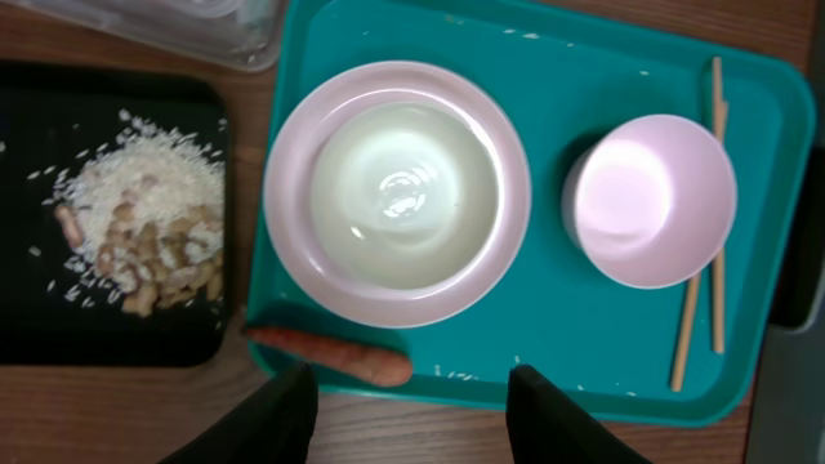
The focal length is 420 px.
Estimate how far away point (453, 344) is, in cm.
33.2
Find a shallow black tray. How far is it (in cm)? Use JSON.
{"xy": [61, 102], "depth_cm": 27.9}
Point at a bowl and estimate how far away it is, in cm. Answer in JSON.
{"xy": [649, 197], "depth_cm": 32.9}
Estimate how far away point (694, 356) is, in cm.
35.7
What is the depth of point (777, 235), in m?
0.34
